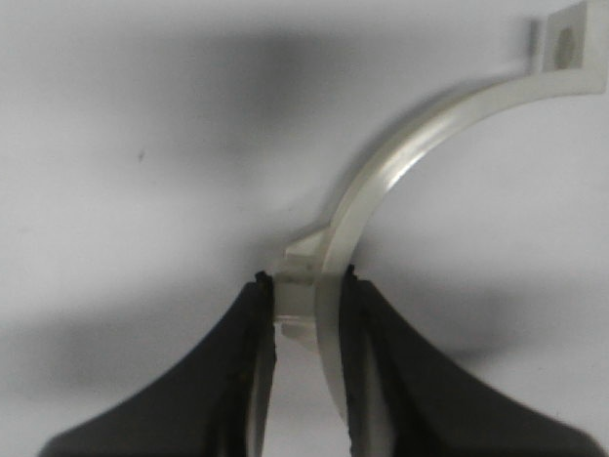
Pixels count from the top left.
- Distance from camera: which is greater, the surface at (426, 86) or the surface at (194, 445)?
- the surface at (426, 86)
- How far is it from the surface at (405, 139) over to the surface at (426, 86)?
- about 2.1cm
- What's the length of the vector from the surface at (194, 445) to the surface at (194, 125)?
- about 8.5cm
